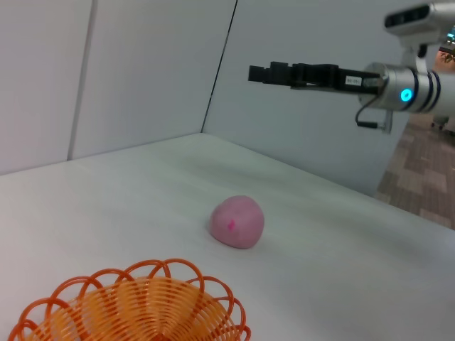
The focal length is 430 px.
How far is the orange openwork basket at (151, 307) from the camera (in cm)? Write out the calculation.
True size ≈ 15.5 cm
Opposite edges: (38, 299), (237, 299)
Size in the image = 237 - 38 = 199 px
Distance from the camera = focal length * true size / size in the image = 430 * 15.5 / 199 = 33.5 cm
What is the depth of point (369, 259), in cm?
57.4
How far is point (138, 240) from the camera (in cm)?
46.4
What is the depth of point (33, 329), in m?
0.271
